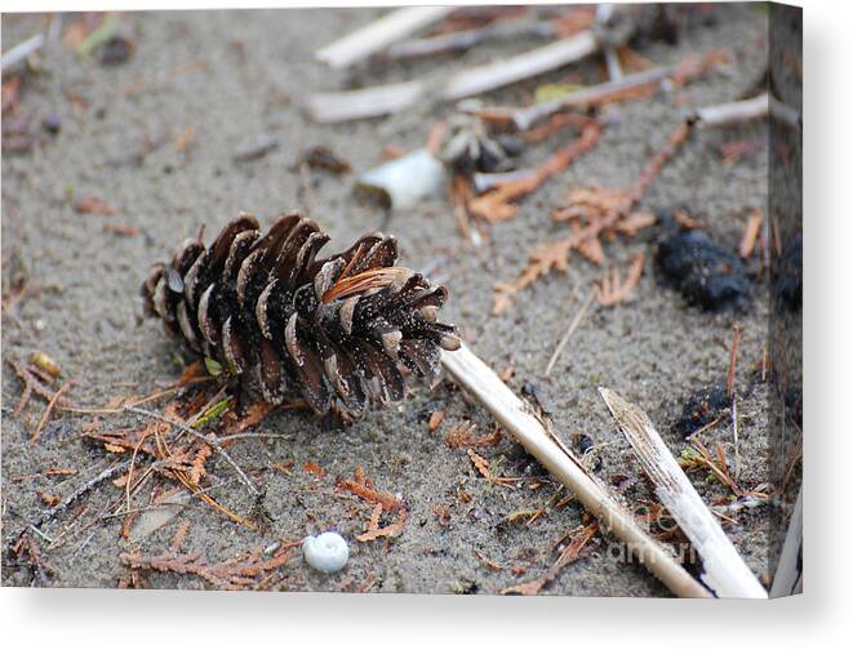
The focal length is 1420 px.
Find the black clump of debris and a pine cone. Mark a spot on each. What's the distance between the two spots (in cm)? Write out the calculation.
Black clump of debris: pixel (703, 271), depth ≈ 43.5 cm
Pine cone: pixel (302, 314), depth ≈ 39.3 cm
Difference in the image plane ≈ 12.0 cm
Depth difference = 43.5 − 39.3 = 4.2 cm
Distance = √(difference in the image plane² + depth difference²) = √(12.0² + 4.2²) = 12.7 cm
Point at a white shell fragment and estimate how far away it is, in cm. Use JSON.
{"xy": [404, 179], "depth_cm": 48.4}
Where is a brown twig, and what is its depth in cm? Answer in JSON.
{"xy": [204, 440], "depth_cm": 40.0}
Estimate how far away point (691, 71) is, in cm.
50.6
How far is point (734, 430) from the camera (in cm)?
39.7
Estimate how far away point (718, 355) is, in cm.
42.0
